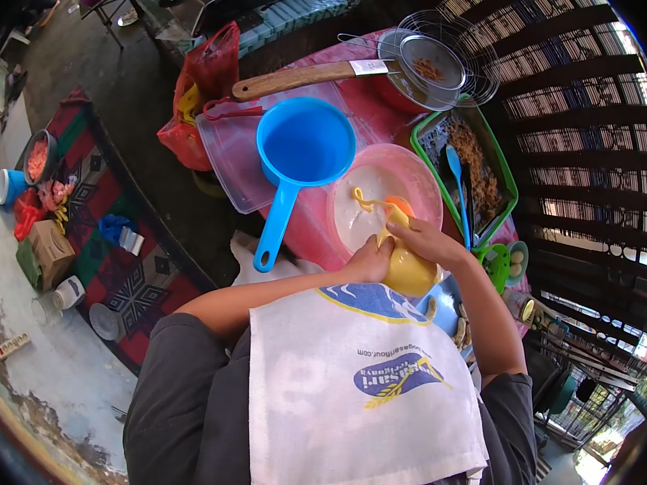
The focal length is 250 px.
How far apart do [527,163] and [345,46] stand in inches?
47.36

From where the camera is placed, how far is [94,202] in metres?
0.850

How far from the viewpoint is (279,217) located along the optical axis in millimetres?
310

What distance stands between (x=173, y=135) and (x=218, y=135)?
9.5cm

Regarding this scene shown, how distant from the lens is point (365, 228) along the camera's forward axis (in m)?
0.496

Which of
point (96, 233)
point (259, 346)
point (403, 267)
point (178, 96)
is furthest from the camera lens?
point (96, 233)

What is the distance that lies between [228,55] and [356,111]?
1.034ft

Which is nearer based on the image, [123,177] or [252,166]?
[252,166]

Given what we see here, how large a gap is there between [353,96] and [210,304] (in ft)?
1.580

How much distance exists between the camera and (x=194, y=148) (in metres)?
0.438

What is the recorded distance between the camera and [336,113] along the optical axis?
336 mm

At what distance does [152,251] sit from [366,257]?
45.34 inches

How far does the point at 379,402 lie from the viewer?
0.147m

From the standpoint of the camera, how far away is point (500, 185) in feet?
1.916

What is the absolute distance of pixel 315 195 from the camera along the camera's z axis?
46.6cm

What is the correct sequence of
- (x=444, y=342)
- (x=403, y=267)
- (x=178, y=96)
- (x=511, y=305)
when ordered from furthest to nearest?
(x=511, y=305)
(x=178, y=96)
(x=403, y=267)
(x=444, y=342)

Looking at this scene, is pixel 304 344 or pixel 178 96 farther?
pixel 178 96

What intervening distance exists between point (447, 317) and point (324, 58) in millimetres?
691

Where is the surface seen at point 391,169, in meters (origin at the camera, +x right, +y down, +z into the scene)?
(0.140, -0.150, 0.483)

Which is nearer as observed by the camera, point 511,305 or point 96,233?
point 511,305

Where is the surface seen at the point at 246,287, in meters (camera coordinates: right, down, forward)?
(-0.094, 0.055, 0.292)

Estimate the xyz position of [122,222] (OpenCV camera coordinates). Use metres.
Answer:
(-1.000, -0.106, 0.941)

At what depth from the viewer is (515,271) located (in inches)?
24.12
